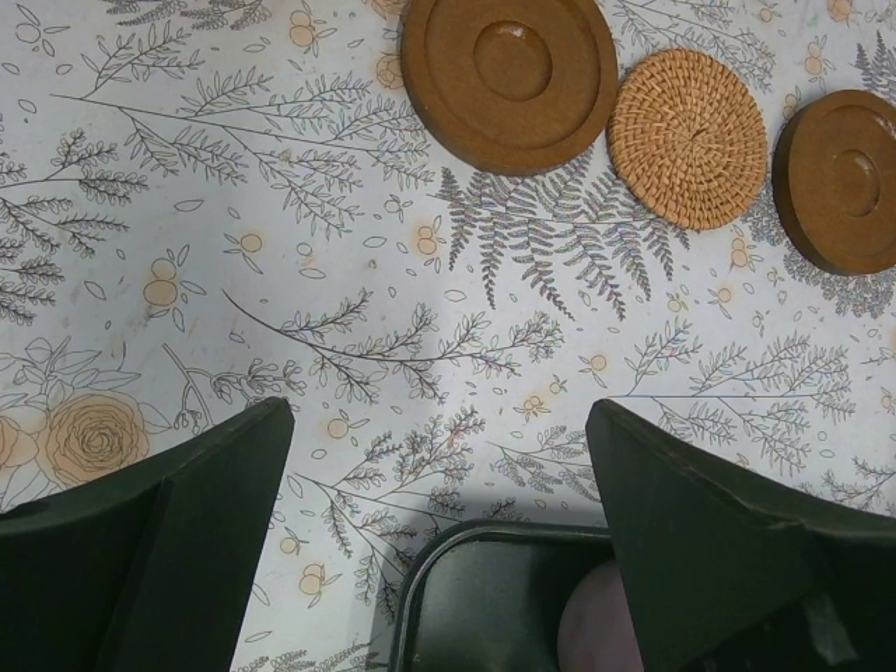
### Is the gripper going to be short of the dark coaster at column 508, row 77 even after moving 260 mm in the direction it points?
no

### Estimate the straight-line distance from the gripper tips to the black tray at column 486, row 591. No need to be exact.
I'd put it at 149 mm.

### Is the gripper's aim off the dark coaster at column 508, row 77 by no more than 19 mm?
no

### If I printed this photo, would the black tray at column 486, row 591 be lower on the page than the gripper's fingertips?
Yes.

